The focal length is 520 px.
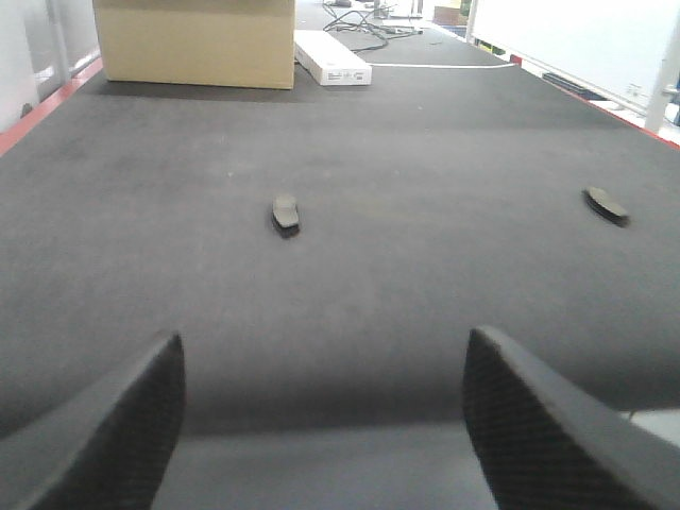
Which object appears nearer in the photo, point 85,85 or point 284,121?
point 284,121

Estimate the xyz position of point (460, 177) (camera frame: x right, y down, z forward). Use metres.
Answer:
(0.220, -0.088, 0.869)

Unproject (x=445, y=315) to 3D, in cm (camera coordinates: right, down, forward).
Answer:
(12.4, 8.8, 54.9)

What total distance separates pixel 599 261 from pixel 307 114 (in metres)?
0.686

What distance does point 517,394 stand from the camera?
9.5 cm

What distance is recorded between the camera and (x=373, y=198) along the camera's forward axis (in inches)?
30.85

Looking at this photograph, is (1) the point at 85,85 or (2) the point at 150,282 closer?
(2) the point at 150,282

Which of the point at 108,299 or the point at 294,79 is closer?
the point at 108,299

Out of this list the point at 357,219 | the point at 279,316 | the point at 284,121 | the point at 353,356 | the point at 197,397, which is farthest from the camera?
the point at 284,121

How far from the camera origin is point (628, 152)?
3.349 feet

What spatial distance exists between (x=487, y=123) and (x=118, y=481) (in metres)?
1.165

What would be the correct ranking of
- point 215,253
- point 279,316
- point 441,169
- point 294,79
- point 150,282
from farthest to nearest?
1. point 294,79
2. point 441,169
3. point 215,253
4. point 150,282
5. point 279,316

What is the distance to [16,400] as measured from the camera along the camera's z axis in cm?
44.6

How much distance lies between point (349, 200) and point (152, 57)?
750mm

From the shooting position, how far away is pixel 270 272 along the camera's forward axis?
1.966 ft

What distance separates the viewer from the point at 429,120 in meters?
1.152

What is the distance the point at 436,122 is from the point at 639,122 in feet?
1.633

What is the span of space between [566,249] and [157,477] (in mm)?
670

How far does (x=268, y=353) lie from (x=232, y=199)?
1.048ft

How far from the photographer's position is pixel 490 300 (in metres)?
0.575

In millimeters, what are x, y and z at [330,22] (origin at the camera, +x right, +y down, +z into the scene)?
(15, -939, 2364)

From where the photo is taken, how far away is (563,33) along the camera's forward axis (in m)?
1.538

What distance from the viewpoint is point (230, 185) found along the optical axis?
0.795 metres
